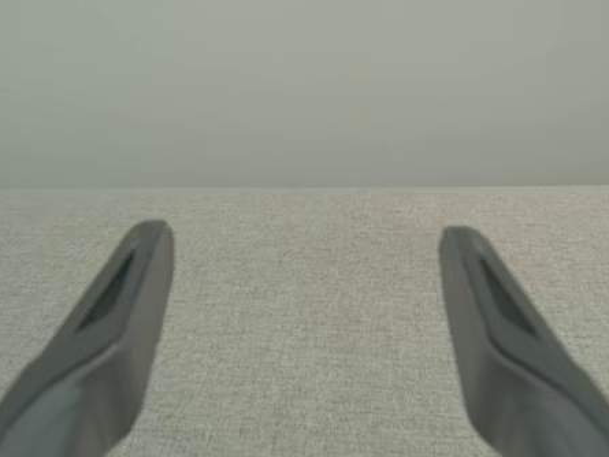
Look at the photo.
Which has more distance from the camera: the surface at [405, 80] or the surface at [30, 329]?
the surface at [405, 80]
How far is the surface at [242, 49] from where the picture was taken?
66.4cm
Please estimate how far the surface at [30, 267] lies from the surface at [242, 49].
34.4cm
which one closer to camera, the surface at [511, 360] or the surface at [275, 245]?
the surface at [511, 360]
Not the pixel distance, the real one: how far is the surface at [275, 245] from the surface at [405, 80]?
30.7cm
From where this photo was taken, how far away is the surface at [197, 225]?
44.6cm
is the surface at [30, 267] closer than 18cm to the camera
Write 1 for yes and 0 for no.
0
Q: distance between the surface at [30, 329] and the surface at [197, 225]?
13.1cm
